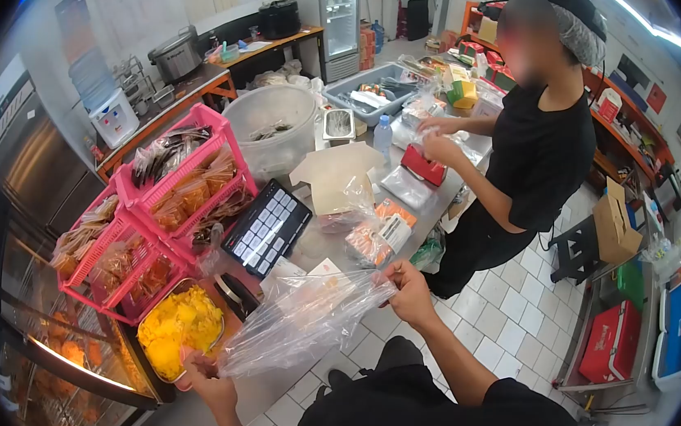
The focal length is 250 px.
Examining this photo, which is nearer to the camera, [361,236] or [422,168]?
[361,236]

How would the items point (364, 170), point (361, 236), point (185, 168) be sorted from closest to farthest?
point (185, 168)
point (361, 236)
point (364, 170)

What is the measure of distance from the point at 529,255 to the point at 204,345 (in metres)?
2.06

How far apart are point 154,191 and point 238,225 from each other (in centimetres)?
25.3

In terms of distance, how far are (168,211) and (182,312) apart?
26.0cm

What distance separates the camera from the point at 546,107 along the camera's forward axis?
1.305 feet

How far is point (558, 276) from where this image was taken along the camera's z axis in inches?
53.80

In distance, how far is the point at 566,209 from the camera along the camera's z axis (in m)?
1.75

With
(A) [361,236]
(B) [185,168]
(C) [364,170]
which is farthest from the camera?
(C) [364,170]

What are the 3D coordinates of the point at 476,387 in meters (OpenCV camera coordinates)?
(0.237, 0.303, 0.312)

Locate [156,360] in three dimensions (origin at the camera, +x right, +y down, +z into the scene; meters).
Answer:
(-0.502, 0.395, 0.458)

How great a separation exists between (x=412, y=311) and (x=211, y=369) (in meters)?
0.39

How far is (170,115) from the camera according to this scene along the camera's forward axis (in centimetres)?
137.1

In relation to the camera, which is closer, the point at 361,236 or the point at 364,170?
the point at 361,236

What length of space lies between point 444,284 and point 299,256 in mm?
878

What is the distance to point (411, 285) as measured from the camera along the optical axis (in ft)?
1.26

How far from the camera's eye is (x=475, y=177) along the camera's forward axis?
518 mm

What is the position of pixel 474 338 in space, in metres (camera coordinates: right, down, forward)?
(0.813, 0.754, 1.230)

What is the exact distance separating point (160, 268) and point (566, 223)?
2.98m

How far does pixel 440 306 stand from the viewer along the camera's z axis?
1.39m

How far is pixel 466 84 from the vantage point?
3.383 feet

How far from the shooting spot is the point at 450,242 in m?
1.10
